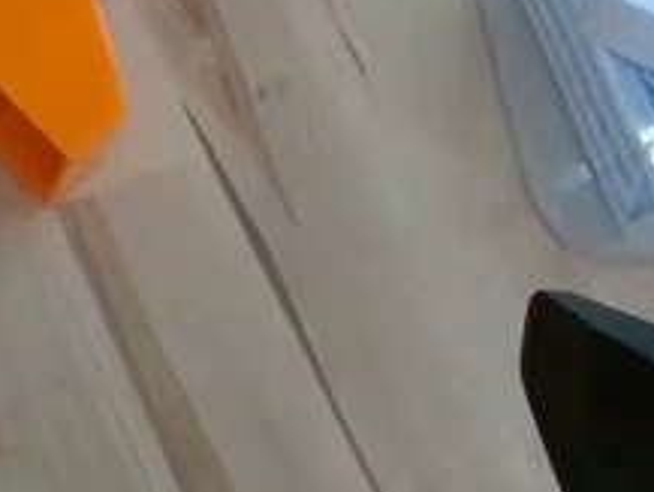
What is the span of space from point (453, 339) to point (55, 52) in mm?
126

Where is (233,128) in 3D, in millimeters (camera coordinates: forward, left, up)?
(260, 25, 31)

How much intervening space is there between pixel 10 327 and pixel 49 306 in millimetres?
11

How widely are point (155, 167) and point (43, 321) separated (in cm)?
5.0

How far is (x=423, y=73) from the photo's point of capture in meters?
0.292

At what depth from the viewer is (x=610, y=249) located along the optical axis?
29.3 cm

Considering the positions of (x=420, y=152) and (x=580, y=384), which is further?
(x=420, y=152)

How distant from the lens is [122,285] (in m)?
0.233

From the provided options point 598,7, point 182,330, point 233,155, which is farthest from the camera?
point 598,7

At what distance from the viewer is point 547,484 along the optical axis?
265 mm

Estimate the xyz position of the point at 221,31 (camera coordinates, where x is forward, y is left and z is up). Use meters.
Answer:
(0.268, 0.029, 0.059)

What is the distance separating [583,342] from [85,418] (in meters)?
0.144

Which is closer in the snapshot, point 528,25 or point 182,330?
point 182,330

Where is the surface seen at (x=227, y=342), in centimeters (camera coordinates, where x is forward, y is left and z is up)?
(24.0, 2.5, -2.3)

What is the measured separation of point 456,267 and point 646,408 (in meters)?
0.181

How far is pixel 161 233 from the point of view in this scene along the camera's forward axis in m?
0.242

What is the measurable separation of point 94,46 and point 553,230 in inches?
5.59

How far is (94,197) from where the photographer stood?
0.778ft

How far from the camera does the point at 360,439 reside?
0.811 feet

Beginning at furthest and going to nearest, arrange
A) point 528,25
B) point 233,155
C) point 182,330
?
1. point 528,25
2. point 233,155
3. point 182,330

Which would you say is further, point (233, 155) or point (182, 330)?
point (233, 155)

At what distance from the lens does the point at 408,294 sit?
26.6 centimetres

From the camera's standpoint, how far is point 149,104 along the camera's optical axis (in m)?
0.251
